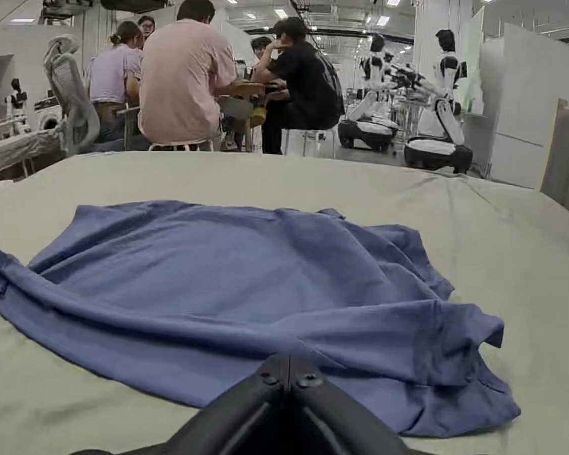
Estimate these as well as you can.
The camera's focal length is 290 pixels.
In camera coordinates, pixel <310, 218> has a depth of 40.2cm.
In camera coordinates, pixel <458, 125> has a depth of 248.2cm.
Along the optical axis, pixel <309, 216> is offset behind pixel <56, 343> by 19.4cm.
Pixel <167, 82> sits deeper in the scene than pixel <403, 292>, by 88.5cm.
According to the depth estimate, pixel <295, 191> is 63.3cm from the camera.
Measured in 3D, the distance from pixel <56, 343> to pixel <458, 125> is 325.3cm.
